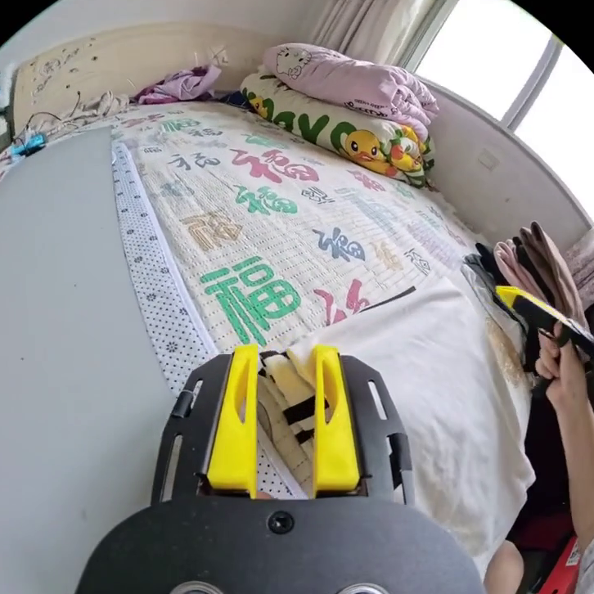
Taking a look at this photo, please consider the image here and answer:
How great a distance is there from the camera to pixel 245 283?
0.806 ft

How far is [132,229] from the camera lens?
24.7cm

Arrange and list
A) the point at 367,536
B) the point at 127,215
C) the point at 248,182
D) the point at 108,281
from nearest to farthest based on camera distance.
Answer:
the point at 367,536, the point at 108,281, the point at 127,215, the point at 248,182

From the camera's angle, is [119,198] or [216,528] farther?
[119,198]

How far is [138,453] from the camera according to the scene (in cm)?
10.6

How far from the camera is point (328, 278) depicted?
290mm

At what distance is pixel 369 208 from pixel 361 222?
0.310 feet

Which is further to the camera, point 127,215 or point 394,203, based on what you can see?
point 394,203

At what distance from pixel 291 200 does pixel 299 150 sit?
15.11 inches

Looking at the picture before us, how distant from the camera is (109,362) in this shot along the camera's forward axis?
14.4 cm

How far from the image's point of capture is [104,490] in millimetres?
79

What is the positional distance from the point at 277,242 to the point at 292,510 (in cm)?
29.4

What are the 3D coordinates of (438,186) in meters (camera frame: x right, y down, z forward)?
(0.729, -0.604, 1.023)

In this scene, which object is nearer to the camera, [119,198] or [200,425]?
[200,425]

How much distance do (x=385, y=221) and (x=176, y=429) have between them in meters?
0.52

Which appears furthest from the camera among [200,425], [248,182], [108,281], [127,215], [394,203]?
[394,203]

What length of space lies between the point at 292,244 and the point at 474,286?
1.474 feet

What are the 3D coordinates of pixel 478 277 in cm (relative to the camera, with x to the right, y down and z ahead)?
(45.8, -7.0, 48.4)

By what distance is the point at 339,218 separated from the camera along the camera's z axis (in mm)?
405

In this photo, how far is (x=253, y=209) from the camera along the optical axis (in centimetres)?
34.1

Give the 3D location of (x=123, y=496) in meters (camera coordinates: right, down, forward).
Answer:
(-0.115, 0.123, 0.083)

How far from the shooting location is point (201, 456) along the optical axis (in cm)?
5.6

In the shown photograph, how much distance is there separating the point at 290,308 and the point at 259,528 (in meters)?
0.21
